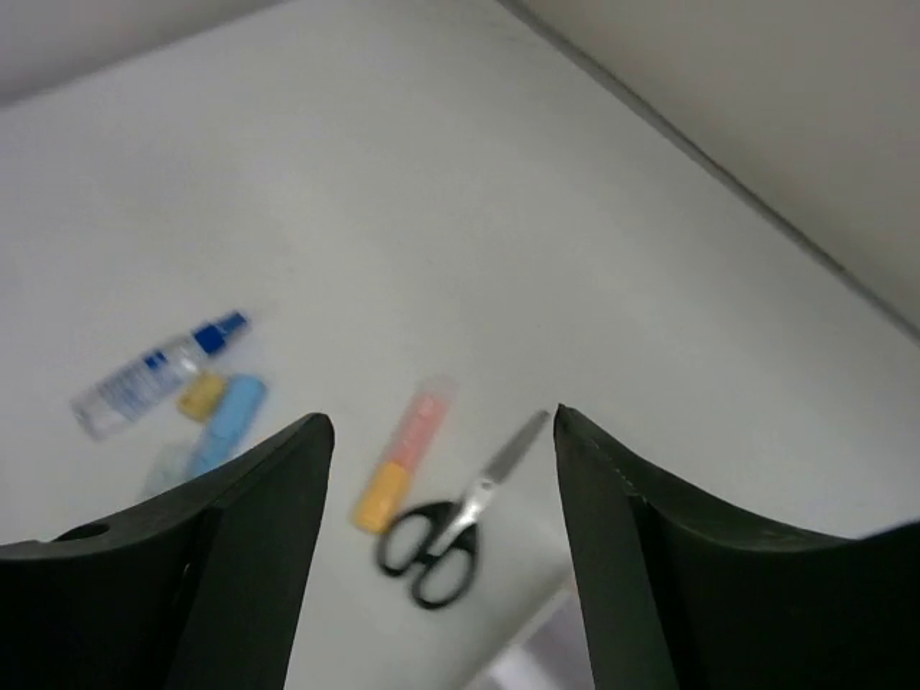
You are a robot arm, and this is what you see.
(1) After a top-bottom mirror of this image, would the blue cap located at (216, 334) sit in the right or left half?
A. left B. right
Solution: A.
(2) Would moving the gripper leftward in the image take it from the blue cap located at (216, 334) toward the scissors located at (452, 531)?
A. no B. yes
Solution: A.
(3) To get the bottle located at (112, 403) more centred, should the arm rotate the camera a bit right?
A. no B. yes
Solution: A.
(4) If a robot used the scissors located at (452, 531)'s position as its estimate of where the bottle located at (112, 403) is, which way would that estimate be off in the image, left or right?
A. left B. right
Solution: B.
